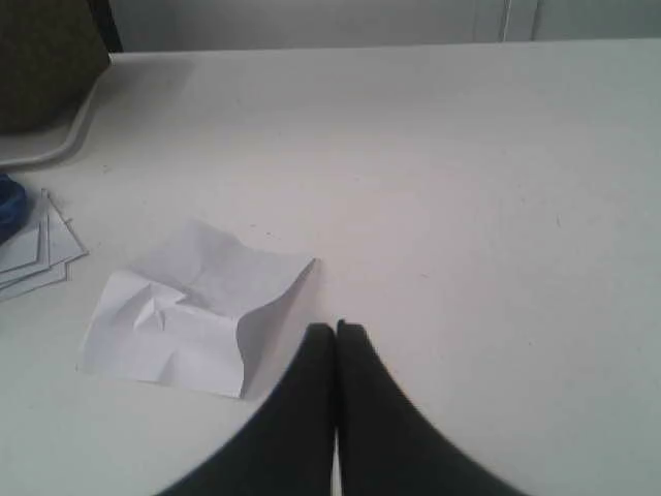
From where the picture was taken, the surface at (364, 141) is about 49.4cm away.
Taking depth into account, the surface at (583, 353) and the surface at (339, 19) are 89.3cm apart.
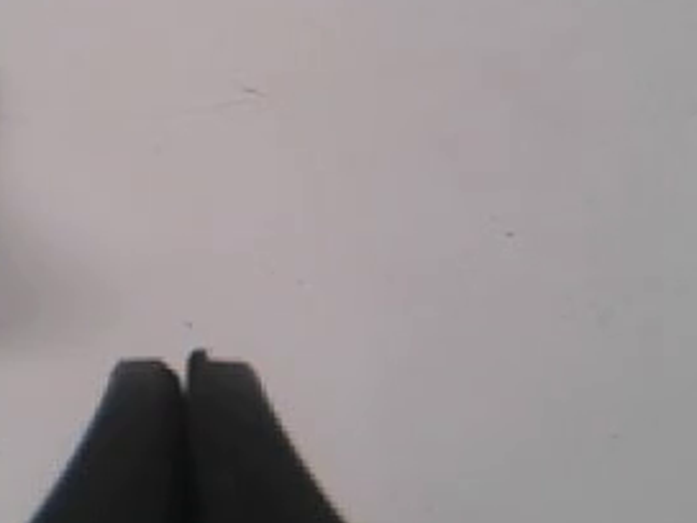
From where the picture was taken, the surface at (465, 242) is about 30.6cm away.
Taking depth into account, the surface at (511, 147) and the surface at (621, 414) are 7.9cm apart.
